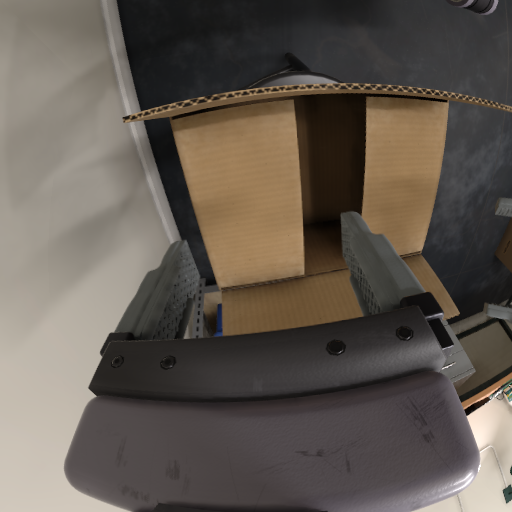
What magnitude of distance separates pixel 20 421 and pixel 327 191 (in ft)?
1.84

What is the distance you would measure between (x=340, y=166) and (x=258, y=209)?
0.659 feet

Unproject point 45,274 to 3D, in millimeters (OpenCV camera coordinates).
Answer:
(-297, 26, 290)

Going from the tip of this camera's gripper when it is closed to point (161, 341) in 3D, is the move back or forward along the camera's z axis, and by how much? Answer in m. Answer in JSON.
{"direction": "back", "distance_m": 0.082}

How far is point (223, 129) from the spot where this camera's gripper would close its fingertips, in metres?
0.15

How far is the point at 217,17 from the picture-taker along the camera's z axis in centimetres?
53.6

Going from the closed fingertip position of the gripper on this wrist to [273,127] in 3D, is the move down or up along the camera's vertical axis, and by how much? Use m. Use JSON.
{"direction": "up", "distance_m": 0.123}

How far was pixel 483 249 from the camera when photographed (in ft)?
4.04

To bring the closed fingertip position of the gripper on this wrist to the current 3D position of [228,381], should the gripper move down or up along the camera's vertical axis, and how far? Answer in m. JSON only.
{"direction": "down", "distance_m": 0.034}

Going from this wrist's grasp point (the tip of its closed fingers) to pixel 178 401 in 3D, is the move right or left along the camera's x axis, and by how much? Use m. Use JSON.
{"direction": "left", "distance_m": 0.024}

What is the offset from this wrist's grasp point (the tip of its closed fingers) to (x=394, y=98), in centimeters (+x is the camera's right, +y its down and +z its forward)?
(14.6, -16.7, 7.3)

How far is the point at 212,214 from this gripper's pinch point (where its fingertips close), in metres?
0.16

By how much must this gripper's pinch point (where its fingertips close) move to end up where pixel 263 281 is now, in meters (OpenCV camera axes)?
(0.005, 0.042, 0.223)

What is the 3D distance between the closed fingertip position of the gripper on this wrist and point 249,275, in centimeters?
21.1

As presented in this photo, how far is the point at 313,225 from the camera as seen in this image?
46.9 cm

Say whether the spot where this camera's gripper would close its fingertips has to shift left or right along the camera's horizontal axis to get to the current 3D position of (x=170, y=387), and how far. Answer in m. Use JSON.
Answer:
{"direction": "left", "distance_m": 0.027}

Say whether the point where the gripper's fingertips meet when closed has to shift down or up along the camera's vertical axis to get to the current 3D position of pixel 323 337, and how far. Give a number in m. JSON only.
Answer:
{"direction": "down", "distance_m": 0.025}

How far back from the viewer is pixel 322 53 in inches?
24.65

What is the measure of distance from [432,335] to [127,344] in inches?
3.36

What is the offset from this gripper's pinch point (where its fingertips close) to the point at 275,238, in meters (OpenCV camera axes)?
(0.019, -0.016, 0.173)
